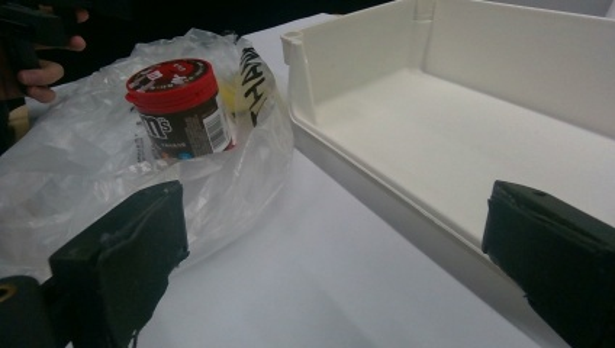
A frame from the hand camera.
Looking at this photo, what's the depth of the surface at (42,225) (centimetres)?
18.7 centimeters.
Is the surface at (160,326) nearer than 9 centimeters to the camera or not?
No.
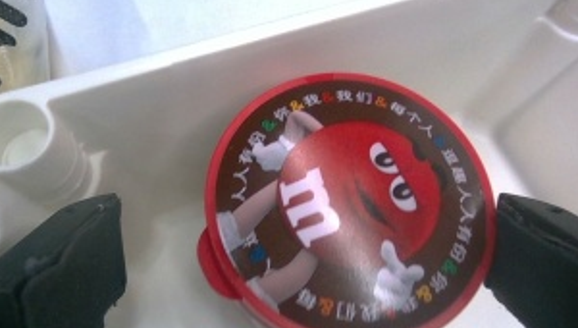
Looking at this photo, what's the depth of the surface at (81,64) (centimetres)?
18.6 centimeters.
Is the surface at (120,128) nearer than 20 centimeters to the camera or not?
Yes.
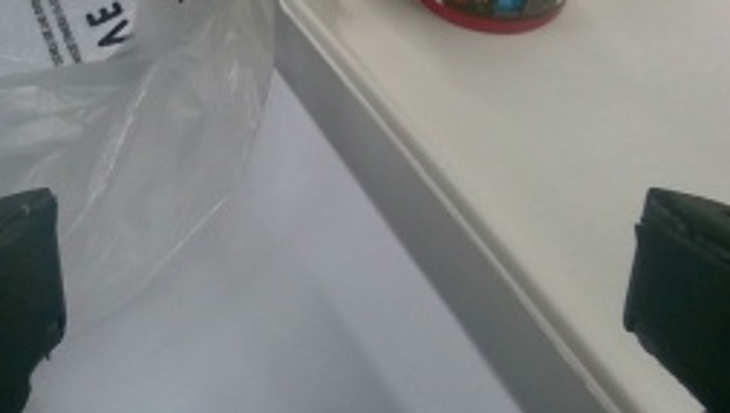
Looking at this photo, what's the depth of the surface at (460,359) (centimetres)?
17.3 centimeters.
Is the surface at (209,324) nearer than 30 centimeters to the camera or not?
Yes.
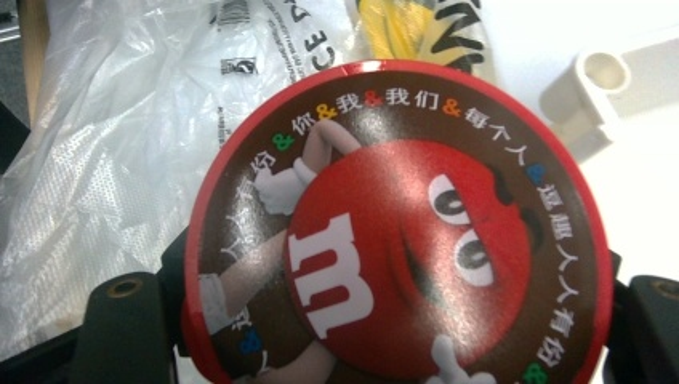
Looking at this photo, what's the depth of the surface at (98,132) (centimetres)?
14.4 centimeters.
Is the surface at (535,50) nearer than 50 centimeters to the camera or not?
Yes.
